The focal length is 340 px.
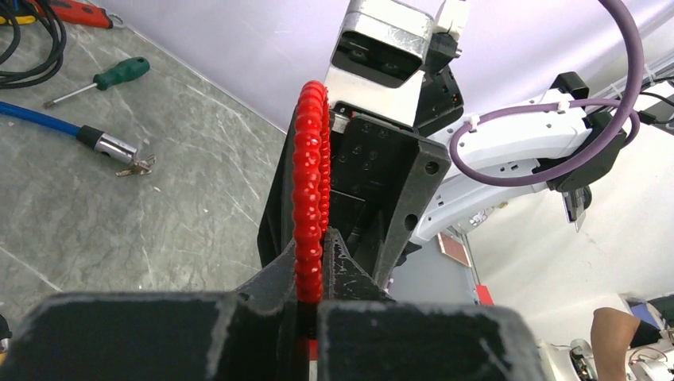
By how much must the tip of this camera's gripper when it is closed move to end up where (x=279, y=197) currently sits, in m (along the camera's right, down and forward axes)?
(-0.029, -0.015, 0.064)

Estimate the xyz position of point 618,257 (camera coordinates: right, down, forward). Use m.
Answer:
(1.353, 0.311, 1.623)

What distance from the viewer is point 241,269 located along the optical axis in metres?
0.462

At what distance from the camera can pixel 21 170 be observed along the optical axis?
1.129ft

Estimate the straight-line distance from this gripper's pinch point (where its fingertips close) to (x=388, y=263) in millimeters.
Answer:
58

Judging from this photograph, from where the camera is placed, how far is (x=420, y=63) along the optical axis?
0.536ft

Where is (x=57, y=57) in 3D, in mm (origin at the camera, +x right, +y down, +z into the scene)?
(-332, -161, 405)

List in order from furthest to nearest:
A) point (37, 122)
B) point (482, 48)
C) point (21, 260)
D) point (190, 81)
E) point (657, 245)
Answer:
point (657, 245)
point (482, 48)
point (190, 81)
point (37, 122)
point (21, 260)

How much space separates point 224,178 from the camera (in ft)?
1.721

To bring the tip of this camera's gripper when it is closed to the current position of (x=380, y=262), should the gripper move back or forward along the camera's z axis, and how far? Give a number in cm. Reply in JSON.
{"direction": "forward", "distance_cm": 4.0}

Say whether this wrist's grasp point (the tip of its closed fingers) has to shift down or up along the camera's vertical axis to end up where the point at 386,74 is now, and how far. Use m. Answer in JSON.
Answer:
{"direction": "up", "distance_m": 0.080}

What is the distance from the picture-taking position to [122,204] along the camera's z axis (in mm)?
397

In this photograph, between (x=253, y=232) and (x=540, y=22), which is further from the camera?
(x=540, y=22)

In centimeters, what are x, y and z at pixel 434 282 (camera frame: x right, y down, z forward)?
(23.0, 21.1, 80.1)

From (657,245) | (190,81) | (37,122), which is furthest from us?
(657,245)

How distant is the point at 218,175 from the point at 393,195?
15.24 inches

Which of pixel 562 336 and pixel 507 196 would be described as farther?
pixel 562 336

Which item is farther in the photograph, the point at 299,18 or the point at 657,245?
the point at 657,245

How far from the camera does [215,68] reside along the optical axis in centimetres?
65.3

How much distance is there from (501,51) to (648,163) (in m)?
1.008

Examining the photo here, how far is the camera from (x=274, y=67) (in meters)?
0.651

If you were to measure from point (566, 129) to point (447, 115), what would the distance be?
154mm

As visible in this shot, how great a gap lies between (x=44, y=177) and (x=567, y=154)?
553 millimetres

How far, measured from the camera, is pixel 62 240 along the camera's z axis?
337 mm

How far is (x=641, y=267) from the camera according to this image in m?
1.693

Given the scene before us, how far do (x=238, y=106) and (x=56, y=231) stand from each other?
374 mm

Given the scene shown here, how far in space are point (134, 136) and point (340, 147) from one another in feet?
1.251
